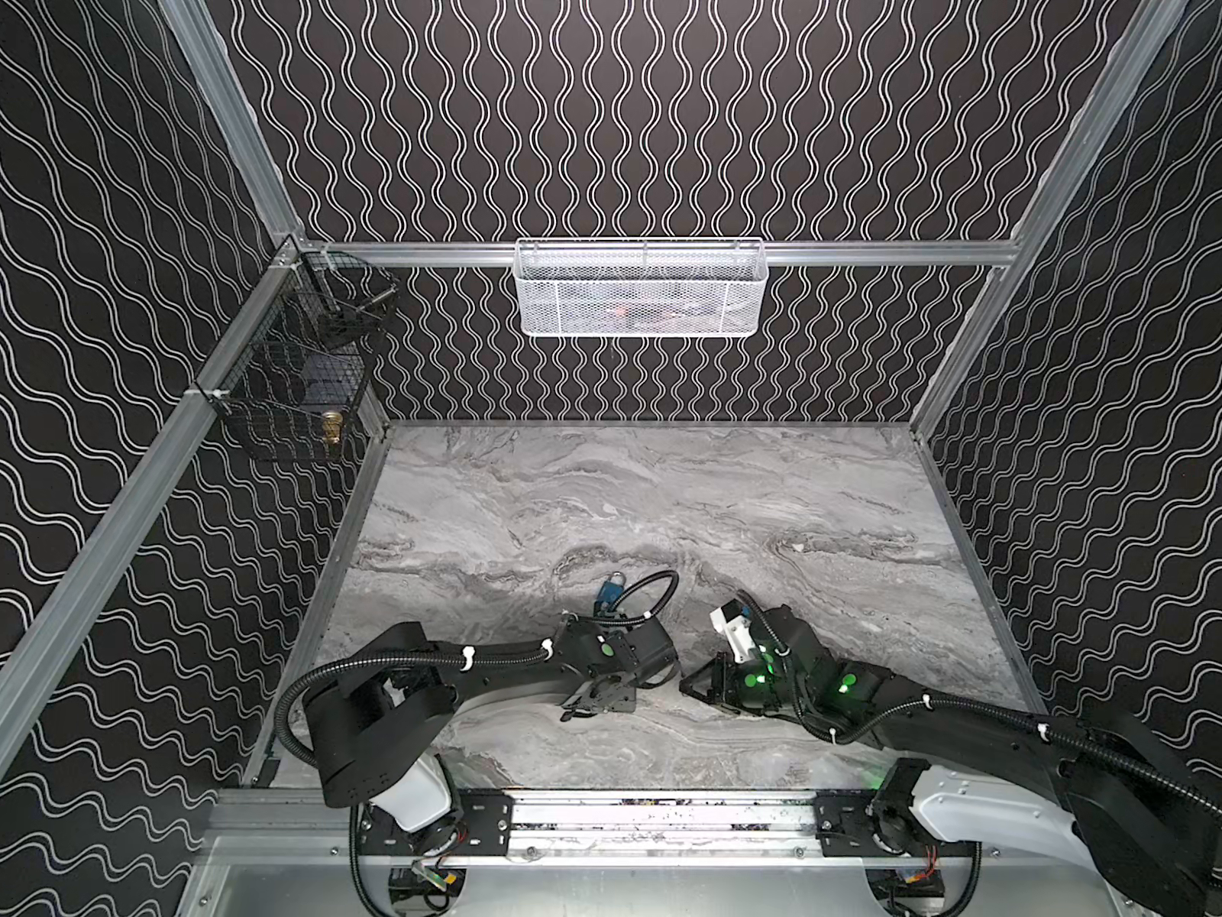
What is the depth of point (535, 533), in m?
1.054
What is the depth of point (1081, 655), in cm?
81.7
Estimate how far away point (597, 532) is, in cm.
105.5
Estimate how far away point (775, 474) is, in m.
1.137
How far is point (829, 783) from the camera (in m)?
0.796
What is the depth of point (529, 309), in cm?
89.5
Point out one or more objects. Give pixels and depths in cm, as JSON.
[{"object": "brass padlock in basket", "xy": [332, 419], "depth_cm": 82.8}, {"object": "aluminium base rail", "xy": [497, 827], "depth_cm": 75.2}, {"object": "aluminium back horizontal rail", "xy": [997, 251], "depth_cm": 93.6}]
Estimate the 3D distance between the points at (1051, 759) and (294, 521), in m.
1.039
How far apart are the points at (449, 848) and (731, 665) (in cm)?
43.4
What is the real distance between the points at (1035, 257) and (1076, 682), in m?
0.665
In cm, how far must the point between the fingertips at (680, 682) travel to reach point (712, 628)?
9.2
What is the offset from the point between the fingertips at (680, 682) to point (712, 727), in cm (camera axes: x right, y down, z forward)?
5.0, 7.7, 3.2
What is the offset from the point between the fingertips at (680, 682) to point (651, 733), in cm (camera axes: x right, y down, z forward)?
-4.1, 8.4, 2.8
